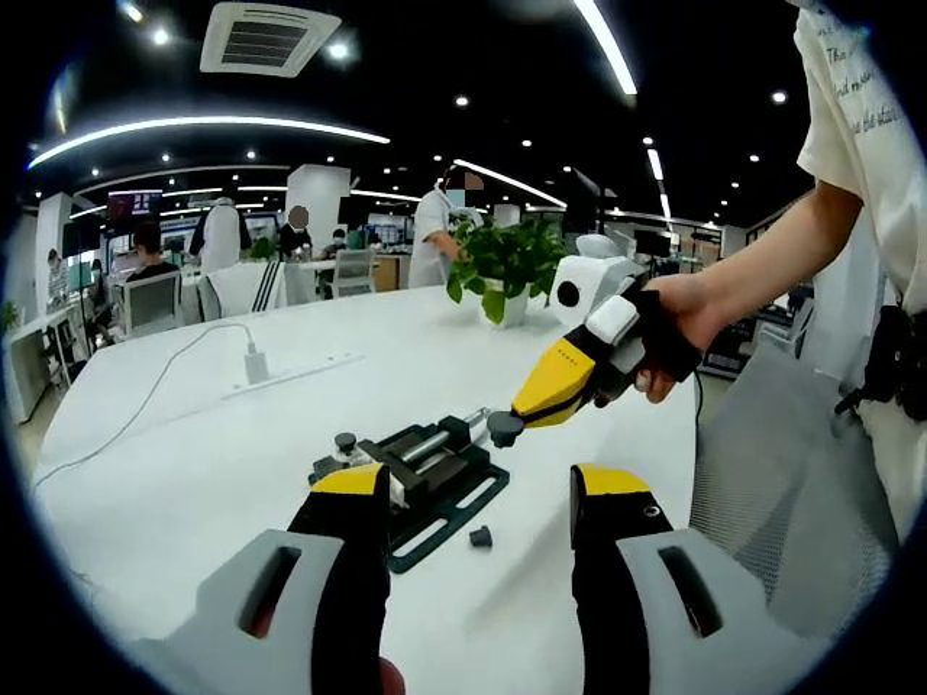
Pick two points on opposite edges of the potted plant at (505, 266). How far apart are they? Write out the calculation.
Real size ≈ 25.4 cm
Edges: (505, 228), (505, 325)
Size in pixels = 325 - 228 = 97 px
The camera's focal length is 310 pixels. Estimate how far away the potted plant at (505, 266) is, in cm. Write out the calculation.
Depth = focal length * real size / size in pixels = 310 * 25.4 / 97 = 81.2 cm
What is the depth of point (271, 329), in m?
0.702
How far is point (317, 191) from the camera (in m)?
4.291
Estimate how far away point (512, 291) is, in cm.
76.5
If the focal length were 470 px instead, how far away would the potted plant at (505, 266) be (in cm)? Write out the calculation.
Depth = focal length * real size / size in pixels = 470 * 25.4 / 97 = 123.1 cm
